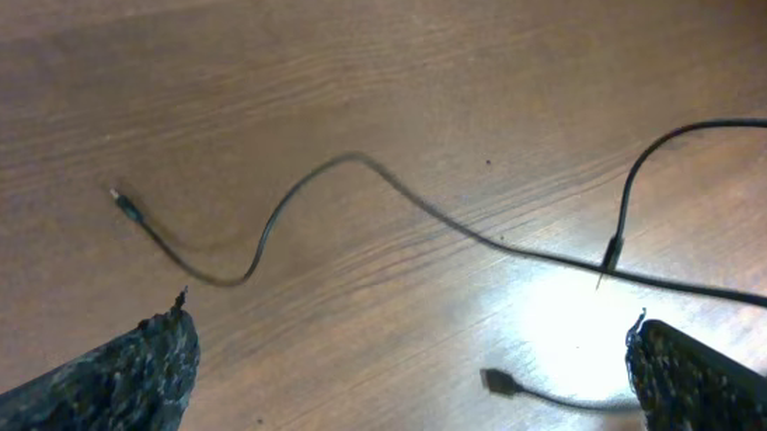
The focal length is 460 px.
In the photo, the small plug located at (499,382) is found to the right of the gripper.
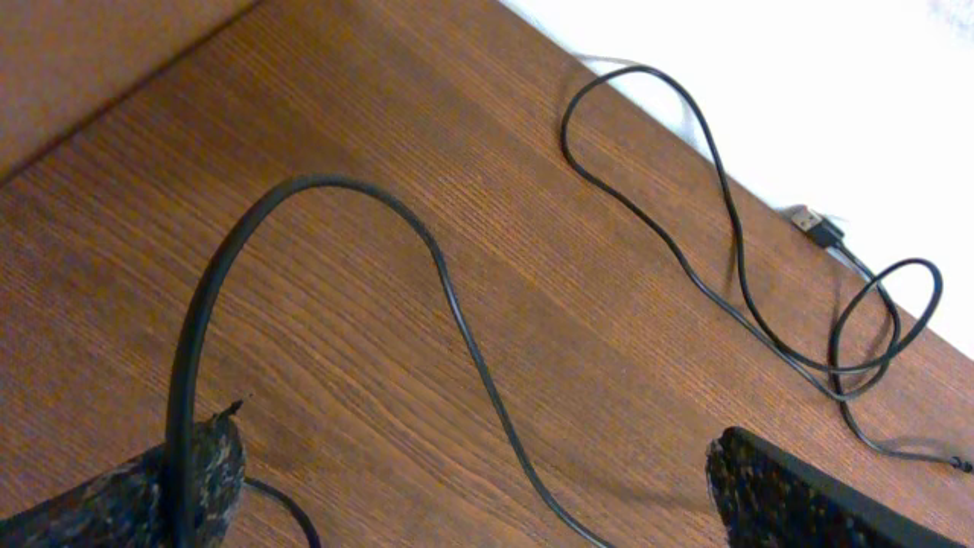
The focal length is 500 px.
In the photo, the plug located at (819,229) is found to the right of the gripper.
